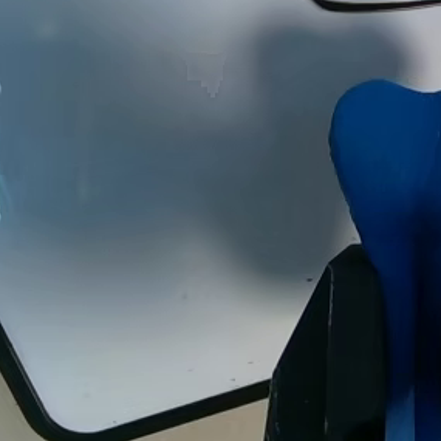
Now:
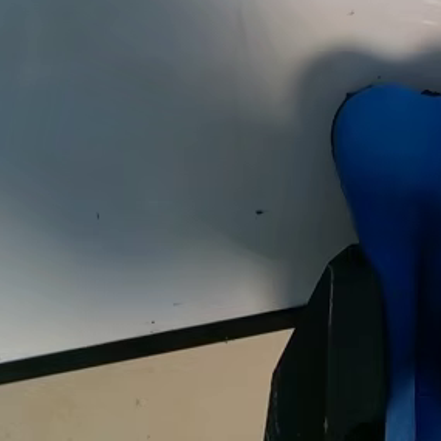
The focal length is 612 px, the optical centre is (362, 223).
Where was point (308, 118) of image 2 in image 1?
[340, 199]
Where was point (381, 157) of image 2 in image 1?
moved
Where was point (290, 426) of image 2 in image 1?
on the gripper
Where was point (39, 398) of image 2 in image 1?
out of view
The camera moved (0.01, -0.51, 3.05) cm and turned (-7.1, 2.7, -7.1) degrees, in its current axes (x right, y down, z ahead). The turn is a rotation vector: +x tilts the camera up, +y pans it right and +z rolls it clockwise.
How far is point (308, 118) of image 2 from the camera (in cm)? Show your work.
In image 1: (340, 199)
Lens distortion: small
Corrected for the turn = (340, 199) rotated by (7.1, -2.7, 7.1) degrees = (319, 118)
Parallax in x = 319 - 308 = 11 px
Pixels from centre = 319 - 362 = -43 px
Depth = (focal length · move right - pixels from centre · move ahead) / parallax = (612 · 0.01 - (-43) · 3.05) / 11 = (6.12 - (-131.15)) / 11 = 137.27 / 11 = 12.5 cm
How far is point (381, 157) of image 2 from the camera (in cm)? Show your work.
In image 1: it moved, so can't triangulate
Depth ≈ 10.7 cm
